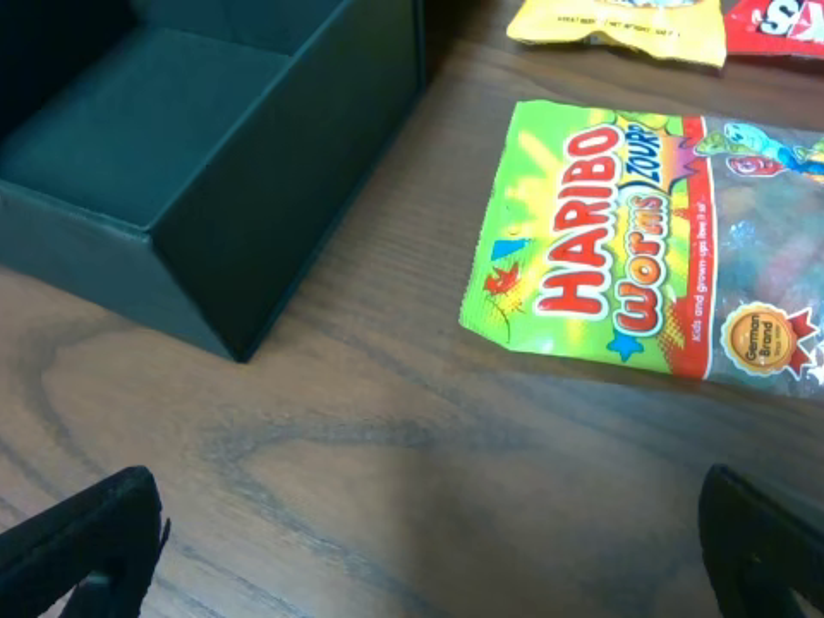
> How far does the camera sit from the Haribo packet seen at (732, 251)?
Close to 20.8 cm.
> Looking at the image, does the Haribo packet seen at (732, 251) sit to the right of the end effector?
yes
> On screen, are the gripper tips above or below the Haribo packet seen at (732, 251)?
In the shot, the gripper tips are below the Haribo packet seen at (732, 251).
